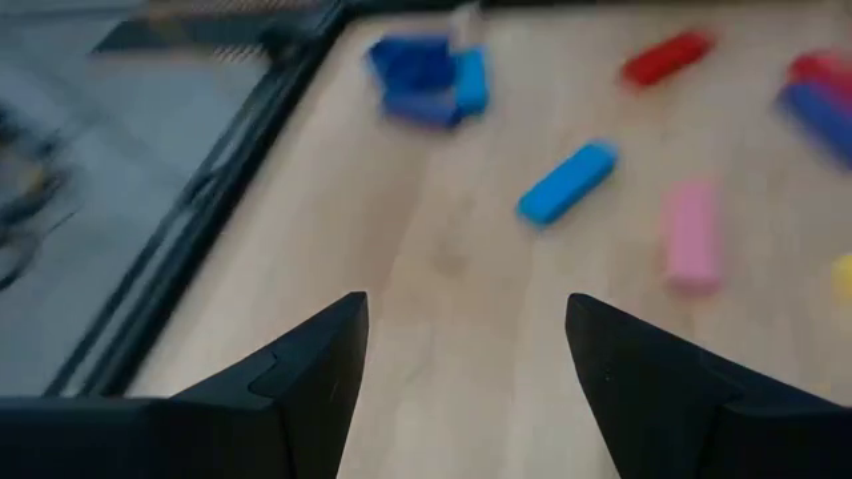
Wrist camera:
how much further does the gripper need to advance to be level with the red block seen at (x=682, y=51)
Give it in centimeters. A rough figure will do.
29 centimeters.
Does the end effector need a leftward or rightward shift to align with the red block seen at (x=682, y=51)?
Right.
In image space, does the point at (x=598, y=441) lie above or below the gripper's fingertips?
Below.
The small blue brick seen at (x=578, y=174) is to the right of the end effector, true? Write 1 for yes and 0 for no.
1
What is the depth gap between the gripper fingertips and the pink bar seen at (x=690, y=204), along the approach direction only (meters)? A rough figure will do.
0.17 meters.
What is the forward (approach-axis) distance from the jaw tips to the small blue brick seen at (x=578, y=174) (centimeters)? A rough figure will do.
20 centimeters.
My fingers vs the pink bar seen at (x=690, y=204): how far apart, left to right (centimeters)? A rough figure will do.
Right: 15 centimeters.
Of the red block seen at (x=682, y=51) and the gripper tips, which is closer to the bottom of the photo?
The gripper tips.
